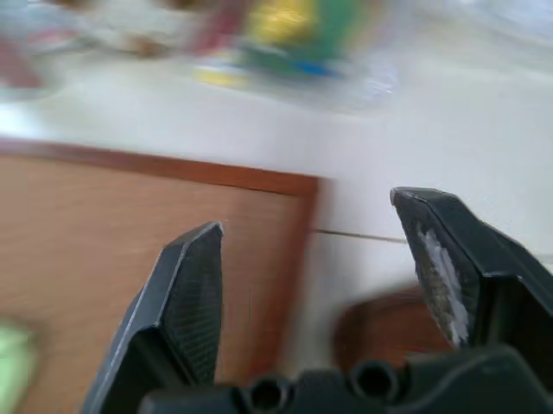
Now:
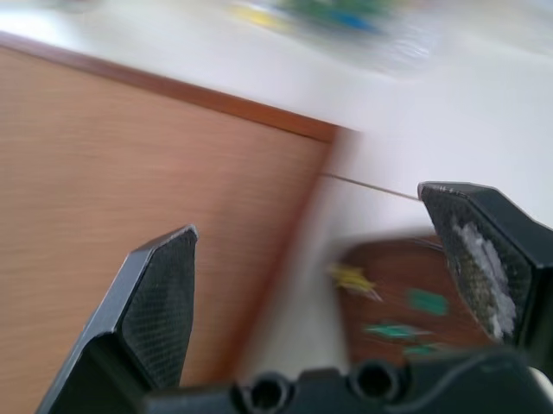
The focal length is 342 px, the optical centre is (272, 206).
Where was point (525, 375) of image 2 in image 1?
on the gripper
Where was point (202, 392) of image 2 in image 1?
on the gripper
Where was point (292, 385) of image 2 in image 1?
on the gripper
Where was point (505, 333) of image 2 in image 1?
on the gripper
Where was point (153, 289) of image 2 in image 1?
on the gripper
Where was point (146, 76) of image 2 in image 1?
[111, 154]
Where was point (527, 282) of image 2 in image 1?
on the gripper
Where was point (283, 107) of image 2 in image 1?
[254, 165]
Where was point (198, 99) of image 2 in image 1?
[165, 170]
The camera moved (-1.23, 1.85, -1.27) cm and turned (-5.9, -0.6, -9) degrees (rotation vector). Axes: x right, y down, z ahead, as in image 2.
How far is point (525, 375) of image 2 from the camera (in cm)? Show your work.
Match in image 1: it moves with the camera, so can't triangulate
Depth by eye ≈ 4.4 cm
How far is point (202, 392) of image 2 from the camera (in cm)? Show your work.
Match in image 1: it moves with the camera, so can't triangulate
Depth by eye ≈ 5.4 cm
